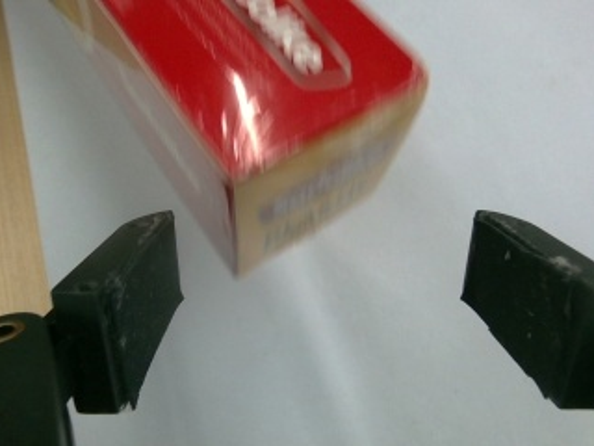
Q: Camera-to-point at (x=587, y=173) range?
A. 44.8 centimeters B. 12.5 centimeters C. 23.7 centimeters
A: C
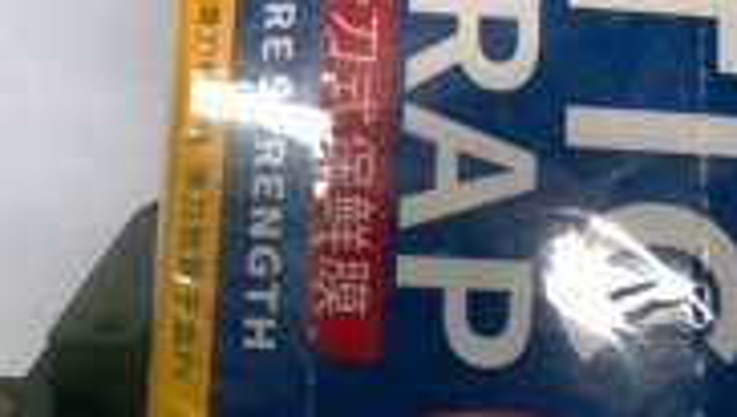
Q: Camera-to-box at (x=556, y=42) range?
A. 7.3 centimeters B. 13.4 centimeters
A: A
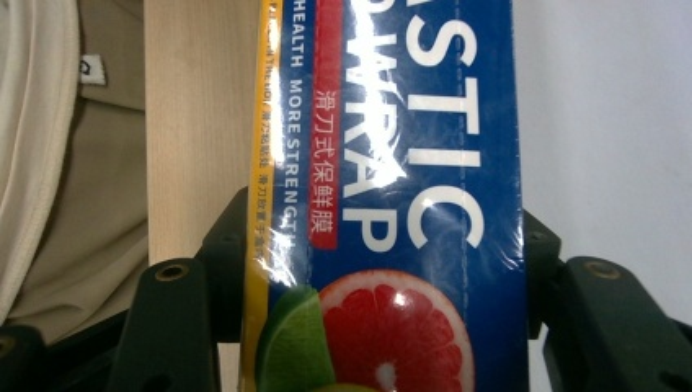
Q: Camera-to-point at (x=359, y=151) range?
A. 13.4 centimeters B. 7.1 centimeters
A: B
